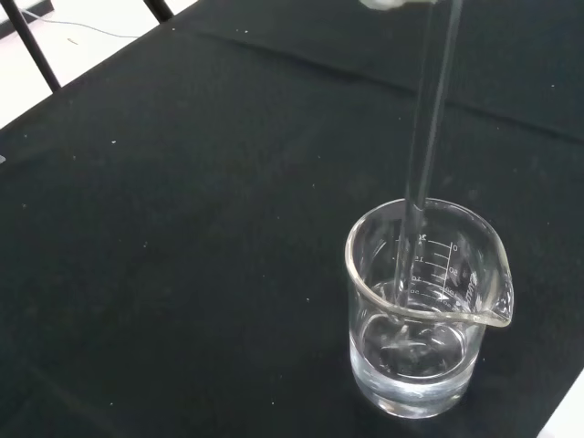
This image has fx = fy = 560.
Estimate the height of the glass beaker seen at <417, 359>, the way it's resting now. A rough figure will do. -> 100 millimetres.
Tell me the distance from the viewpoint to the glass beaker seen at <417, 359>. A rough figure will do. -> 273 millimetres.
